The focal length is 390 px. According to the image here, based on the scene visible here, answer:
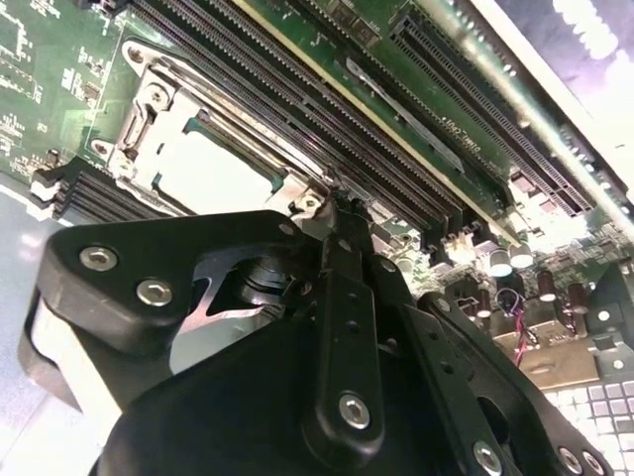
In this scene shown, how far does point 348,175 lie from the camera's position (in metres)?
0.15

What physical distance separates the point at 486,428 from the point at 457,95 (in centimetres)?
8.6

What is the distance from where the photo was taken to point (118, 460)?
4.9 centimetres

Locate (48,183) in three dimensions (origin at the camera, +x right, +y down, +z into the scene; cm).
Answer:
(-11.7, -2.3, 17.0)

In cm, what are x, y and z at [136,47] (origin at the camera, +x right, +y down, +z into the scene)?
(-6.0, -6.4, 13.1)

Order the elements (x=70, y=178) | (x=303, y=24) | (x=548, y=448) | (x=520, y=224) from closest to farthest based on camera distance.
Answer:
(x=548, y=448)
(x=303, y=24)
(x=520, y=224)
(x=70, y=178)

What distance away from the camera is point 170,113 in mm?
142

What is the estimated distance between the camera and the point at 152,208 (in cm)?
18.7

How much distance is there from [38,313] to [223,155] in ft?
0.30

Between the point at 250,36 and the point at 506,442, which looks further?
the point at 250,36

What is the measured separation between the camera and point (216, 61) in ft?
0.42

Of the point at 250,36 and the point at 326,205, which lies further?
the point at 326,205

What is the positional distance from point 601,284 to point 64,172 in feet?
0.78

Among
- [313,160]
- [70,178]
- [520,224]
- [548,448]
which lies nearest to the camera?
[548,448]

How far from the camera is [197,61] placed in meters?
0.13

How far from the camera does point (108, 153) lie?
0.17m

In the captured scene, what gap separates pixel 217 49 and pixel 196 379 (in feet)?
0.34

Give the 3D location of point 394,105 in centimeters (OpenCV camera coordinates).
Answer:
(2.2, -3.6, 11.0)

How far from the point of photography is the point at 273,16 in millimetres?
89

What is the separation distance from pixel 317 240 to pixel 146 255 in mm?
59

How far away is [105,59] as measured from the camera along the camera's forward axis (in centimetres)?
13.9

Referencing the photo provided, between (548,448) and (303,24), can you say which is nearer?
(548,448)

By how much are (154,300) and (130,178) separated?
0.416 ft
